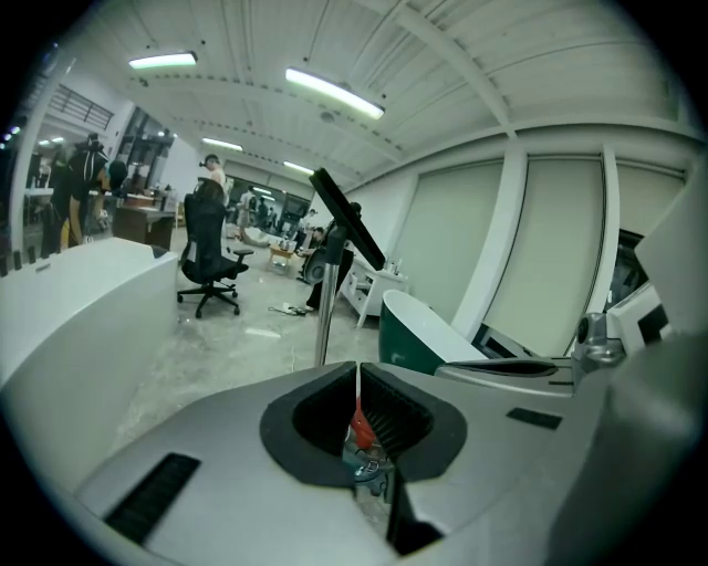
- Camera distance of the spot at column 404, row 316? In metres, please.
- 1.63 m
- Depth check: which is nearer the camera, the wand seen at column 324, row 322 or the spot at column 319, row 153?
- the wand seen at column 324, row 322
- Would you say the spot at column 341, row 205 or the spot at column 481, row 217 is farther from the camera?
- the spot at column 481, row 217
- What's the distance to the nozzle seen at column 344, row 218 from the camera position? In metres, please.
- 0.35 m
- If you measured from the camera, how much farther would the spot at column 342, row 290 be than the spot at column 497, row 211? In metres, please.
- 1.58 m
